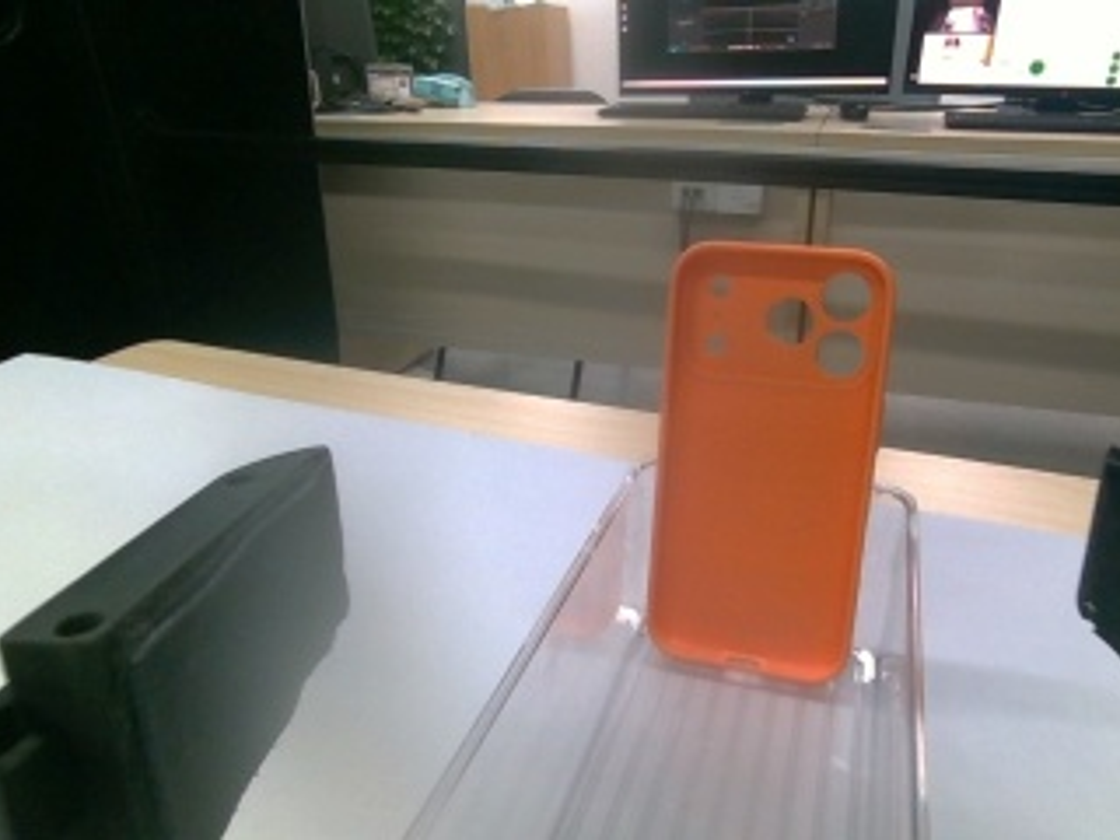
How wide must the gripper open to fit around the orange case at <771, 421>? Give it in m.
0.074
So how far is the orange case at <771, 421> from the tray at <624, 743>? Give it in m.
0.120
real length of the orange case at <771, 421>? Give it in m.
0.153
